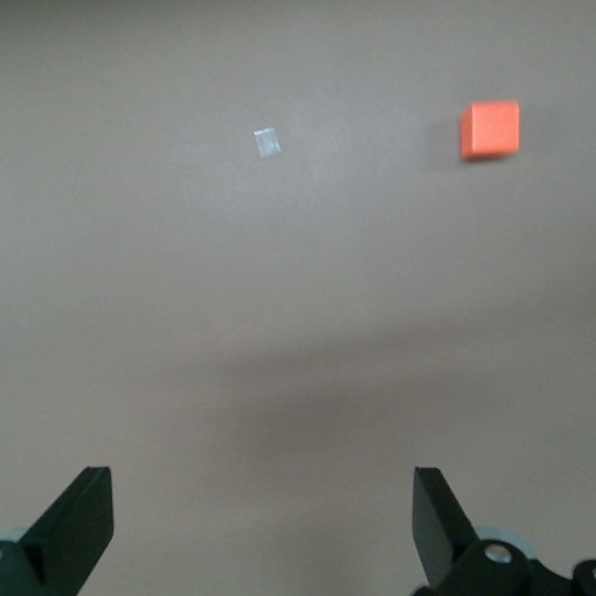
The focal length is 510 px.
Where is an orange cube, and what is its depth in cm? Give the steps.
Pixel: (491, 133)
Edge pixels: (462, 129), (518, 129)
Size in the image = 518 - 462 = 56 px
True size ≈ 5.7 cm
Distance = focal length × true size / size in the image = 510 × 5.7 / 56 = 51.9 cm
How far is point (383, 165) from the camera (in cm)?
58.7
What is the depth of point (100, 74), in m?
0.591
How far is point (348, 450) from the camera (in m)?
0.636
